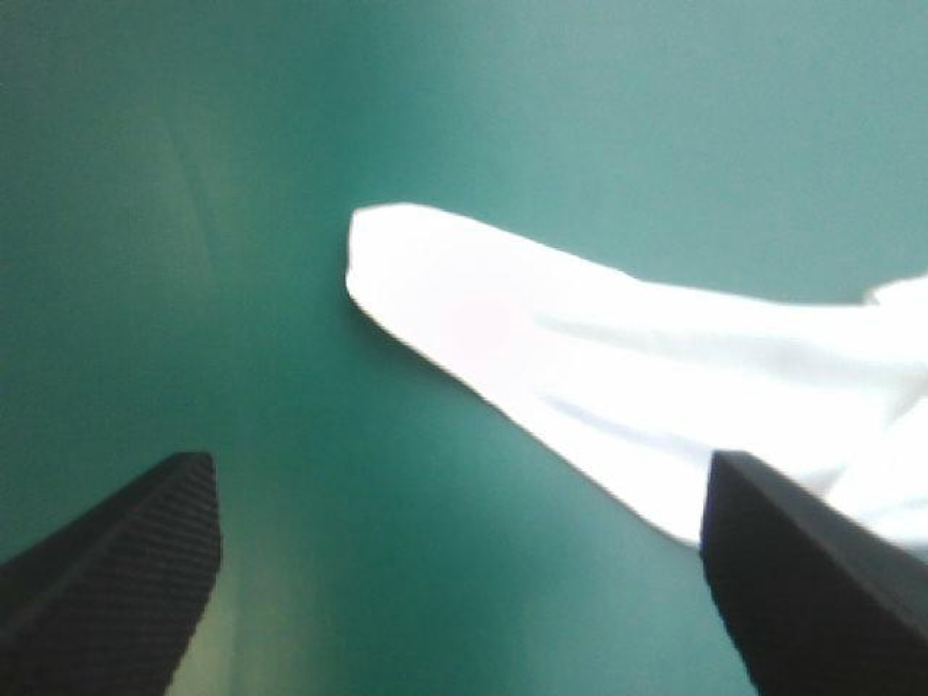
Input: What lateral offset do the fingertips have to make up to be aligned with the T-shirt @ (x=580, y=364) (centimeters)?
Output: right: 5.2 centimeters
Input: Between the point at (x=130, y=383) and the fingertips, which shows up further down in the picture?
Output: the fingertips
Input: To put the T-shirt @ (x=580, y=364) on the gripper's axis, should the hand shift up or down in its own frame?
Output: down
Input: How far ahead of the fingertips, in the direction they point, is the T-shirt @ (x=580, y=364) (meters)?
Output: 0.177 meters
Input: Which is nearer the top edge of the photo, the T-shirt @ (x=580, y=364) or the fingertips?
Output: the T-shirt @ (x=580, y=364)
